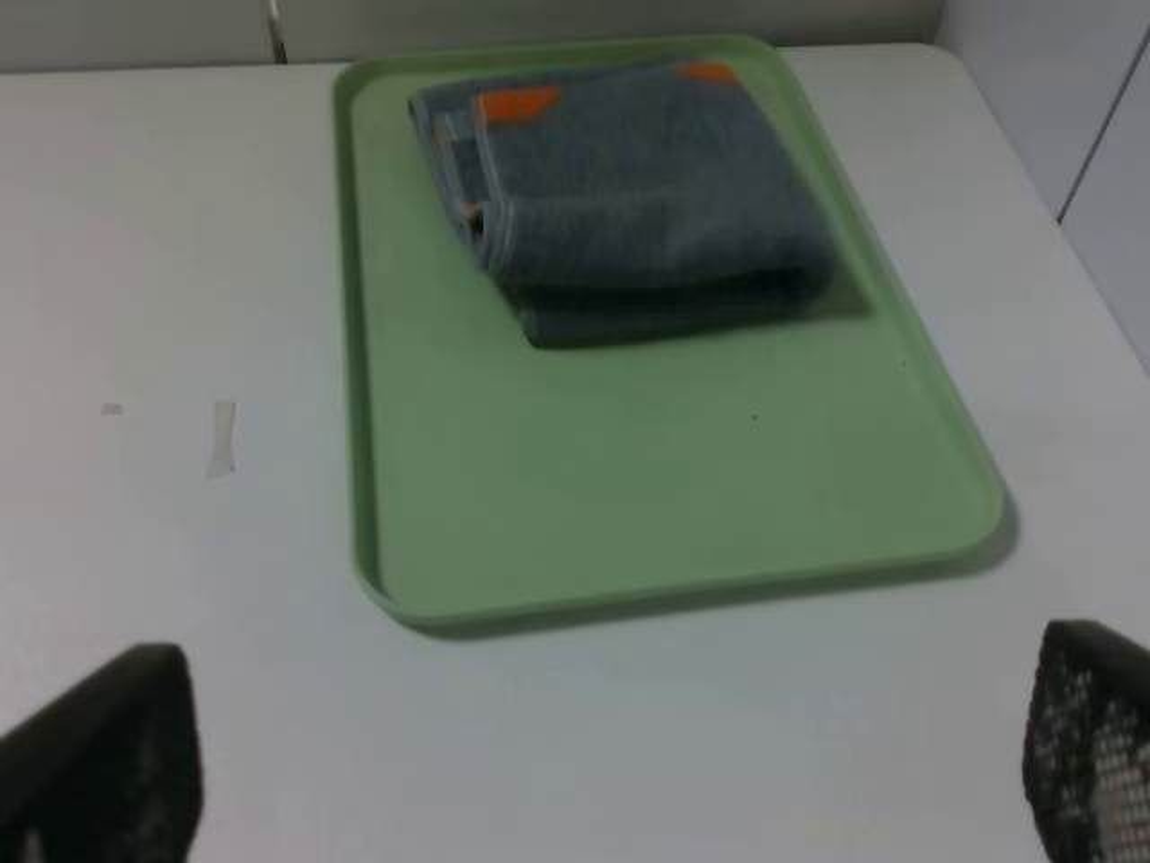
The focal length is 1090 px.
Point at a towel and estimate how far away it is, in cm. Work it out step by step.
Location: (633, 202)
Edge pixels: (451, 223), (798, 177)
Apparent size = sqrt((798 - 451)^2 + (223 - 177)^2) = 350 px
Real size: about 16.9 cm
Depth = focal length * real size / apparent size = 1090 * 16.9 / 350 = 52.6 cm
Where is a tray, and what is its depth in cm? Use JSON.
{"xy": [529, 480], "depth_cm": 46.1}
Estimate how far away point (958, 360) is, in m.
0.517
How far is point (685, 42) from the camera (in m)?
0.649
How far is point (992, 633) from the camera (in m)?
0.428
